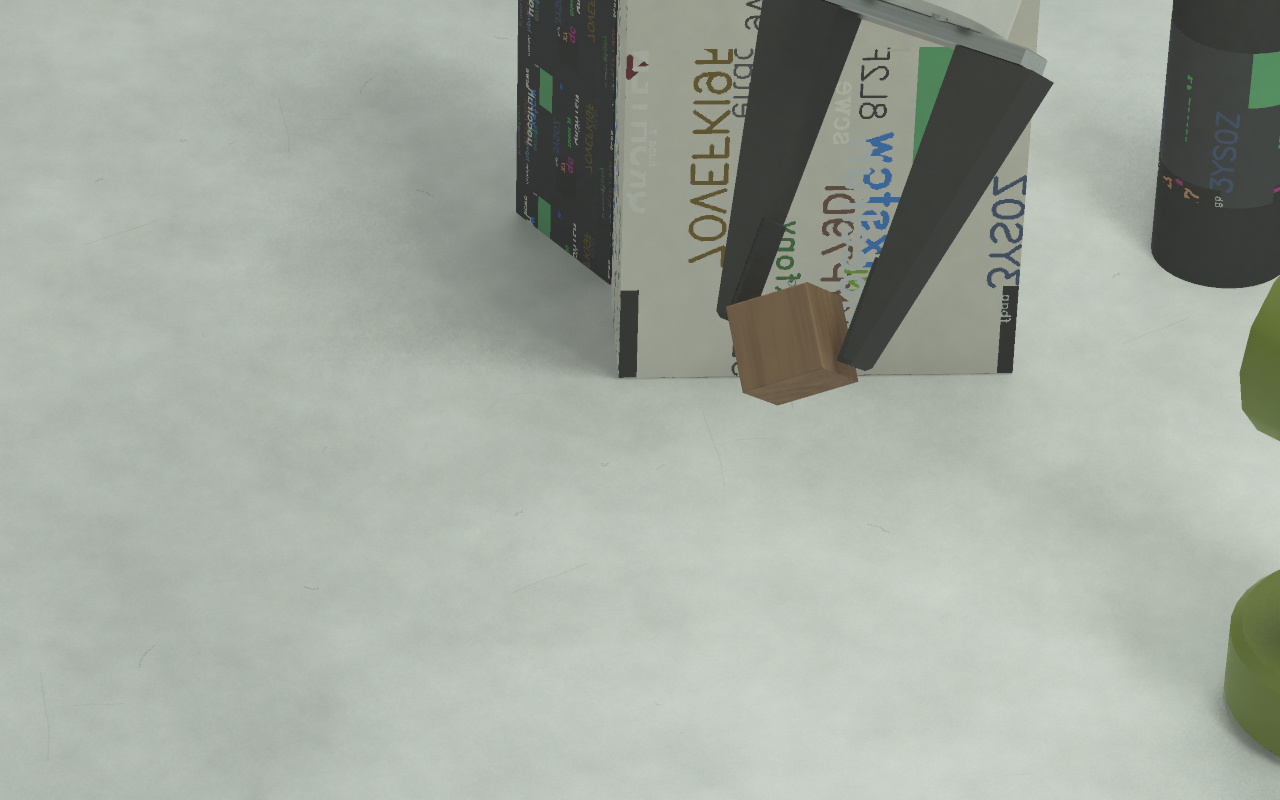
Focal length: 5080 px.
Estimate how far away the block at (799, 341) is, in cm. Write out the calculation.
Real size ≈ 3.6 cm
Endpoints: (735, 355), (846, 332)
Size in pixels = √((846 - 735)² + (355 - 332)²) = 113 px
Depth = focal length · real size / size in pixels = 5080 · 3.6 / 113 = 161.8 cm
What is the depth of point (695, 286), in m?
2.08
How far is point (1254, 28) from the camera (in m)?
2.11
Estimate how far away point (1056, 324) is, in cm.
214.9
